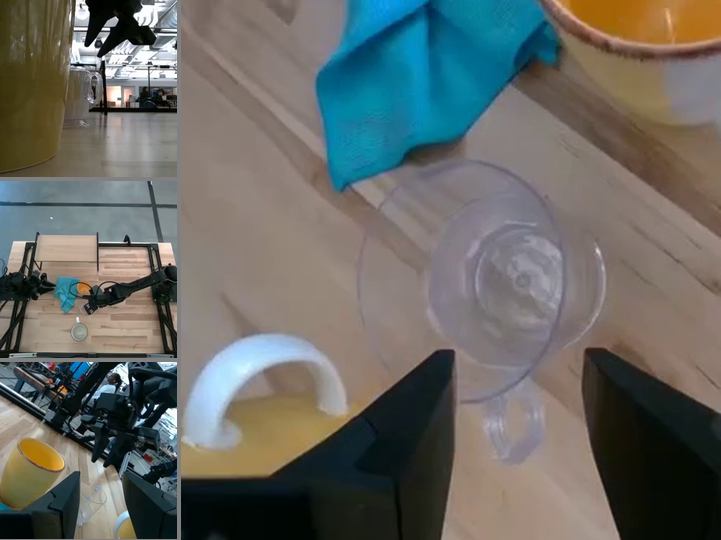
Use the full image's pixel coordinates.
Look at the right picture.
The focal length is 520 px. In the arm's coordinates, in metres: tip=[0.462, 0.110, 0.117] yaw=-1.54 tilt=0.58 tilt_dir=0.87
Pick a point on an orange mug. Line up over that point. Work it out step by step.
Orange mug: at (705, 53)
Spot straight below the gripper: (626, 330)
Gap right in the image ~ 0.034 m
Gap up in the image ~ 0.069 m
Image right, in the arm's axes = (cos(yaw), sin(yaw)) = (cos(-1.54), sin(-1.54)) = (0.031, -1.000)
Image up, in the arm's axes = (-sin(yaw), cos(yaw)) = (1.000, 0.031)
Move = gap right * image right + gap up * image up = 0.034 * (0.031, -1.000) + 0.069 * (1.000, 0.031) = (0.070, -0.032) m
New position = tip + move = (0.462, 0.110) + (0.070, -0.032) = (0.532, 0.078) m
Distance to move = sqrt(0.070**2 + (-0.032)**2) = 0.077 m
Lined up already (within 0.02 m)? 0.077 >= 0.02, so no
